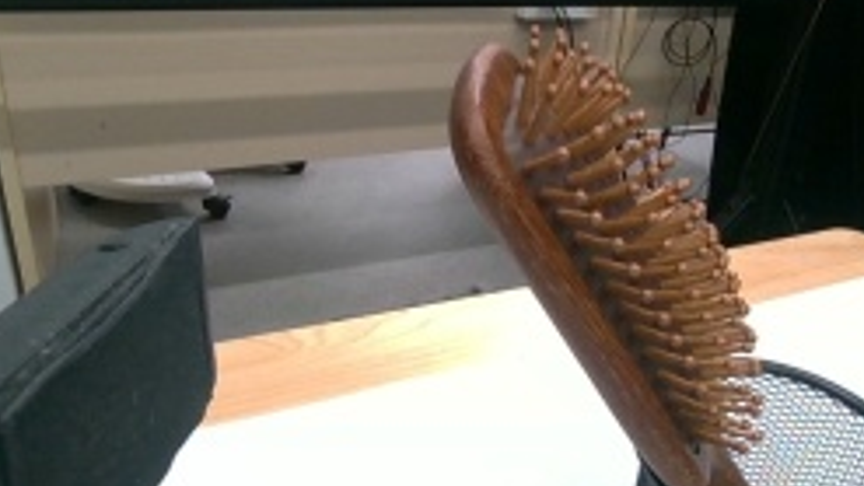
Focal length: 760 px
the brown wooden hairbrush len: 12.3 centimetres.
